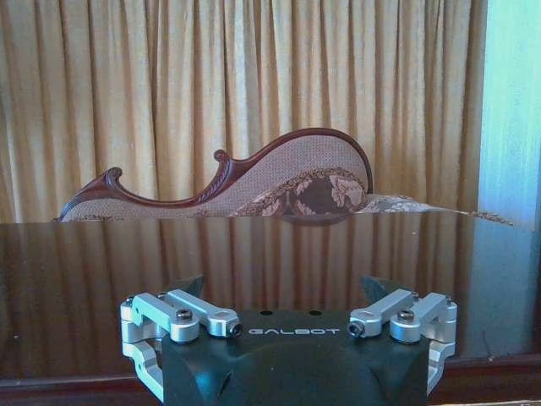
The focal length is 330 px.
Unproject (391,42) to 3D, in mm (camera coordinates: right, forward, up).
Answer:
(860, 2265, 1118)

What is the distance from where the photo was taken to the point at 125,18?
213.8cm

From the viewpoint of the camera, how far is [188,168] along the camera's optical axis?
2.26 m

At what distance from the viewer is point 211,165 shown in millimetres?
2250

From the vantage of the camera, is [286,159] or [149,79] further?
[149,79]

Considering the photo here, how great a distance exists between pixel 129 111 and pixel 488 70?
221.2 centimetres

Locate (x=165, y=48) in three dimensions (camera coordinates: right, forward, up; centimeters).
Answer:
(-67.4, 218.1, 103.7)

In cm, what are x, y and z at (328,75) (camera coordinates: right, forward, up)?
(42.5, 228.4, 89.5)

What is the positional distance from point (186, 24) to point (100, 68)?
635 millimetres

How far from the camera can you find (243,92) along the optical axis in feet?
7.16

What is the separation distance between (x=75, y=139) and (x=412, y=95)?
2330 millimetres

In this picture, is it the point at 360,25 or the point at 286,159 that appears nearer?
the point at 286,159

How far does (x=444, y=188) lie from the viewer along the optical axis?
242.4 cm

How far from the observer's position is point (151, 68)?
2.17m

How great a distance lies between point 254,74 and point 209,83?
0.31 m

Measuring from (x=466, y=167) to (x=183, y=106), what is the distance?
2.06 m

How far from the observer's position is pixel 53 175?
221.9cm

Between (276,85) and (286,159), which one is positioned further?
(276,85)

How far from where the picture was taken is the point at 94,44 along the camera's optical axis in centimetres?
213.9

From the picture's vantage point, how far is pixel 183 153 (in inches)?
88.51

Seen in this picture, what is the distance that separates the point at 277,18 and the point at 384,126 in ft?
3.39
